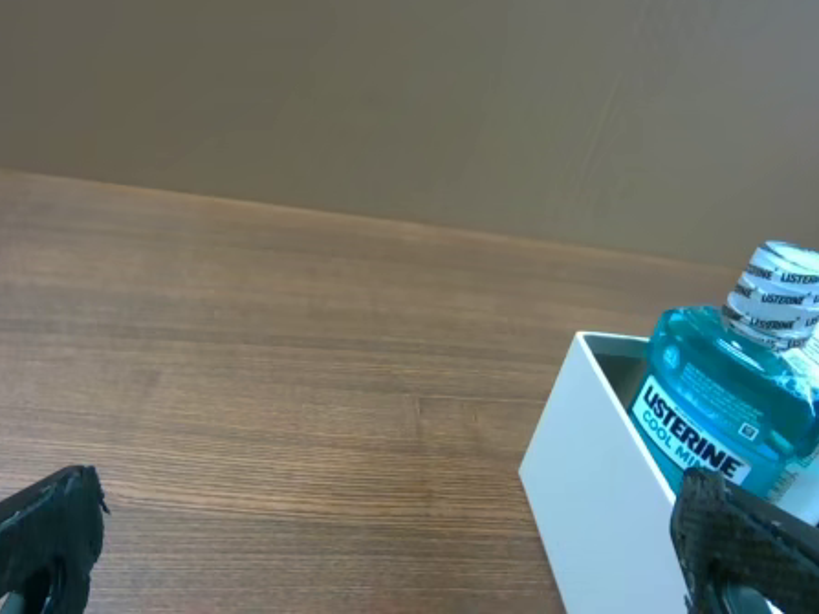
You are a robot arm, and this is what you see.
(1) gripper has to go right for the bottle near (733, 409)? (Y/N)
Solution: Y.
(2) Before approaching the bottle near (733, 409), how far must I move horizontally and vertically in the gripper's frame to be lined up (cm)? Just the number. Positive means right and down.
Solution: 13.9, 7.8
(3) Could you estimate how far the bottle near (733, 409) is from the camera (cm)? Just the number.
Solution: 23.9
